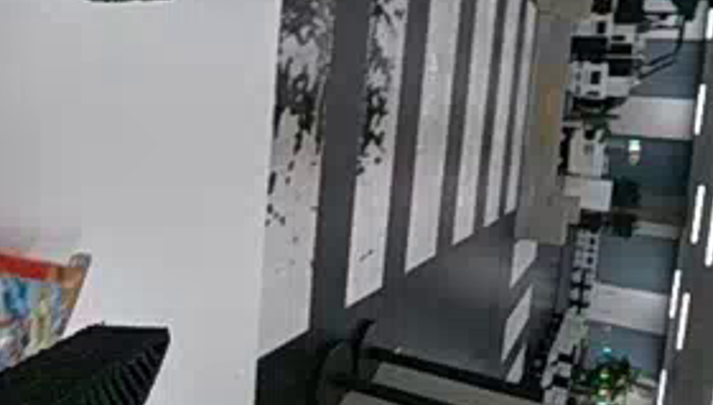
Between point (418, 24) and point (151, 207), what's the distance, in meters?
about 2.656m

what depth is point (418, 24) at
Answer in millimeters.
about 2893mm

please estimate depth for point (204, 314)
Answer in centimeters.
about 55.3cm

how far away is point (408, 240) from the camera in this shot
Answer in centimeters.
about 323.3cm

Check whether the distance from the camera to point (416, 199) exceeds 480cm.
nope

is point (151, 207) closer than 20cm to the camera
nope

